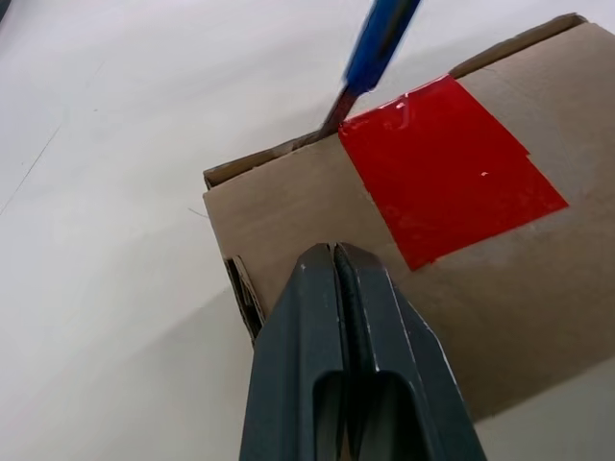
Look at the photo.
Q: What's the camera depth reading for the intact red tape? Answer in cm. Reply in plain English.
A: The z-distance from the camera to the intact red tape is 10.9 cm.
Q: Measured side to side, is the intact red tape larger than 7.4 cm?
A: Nope
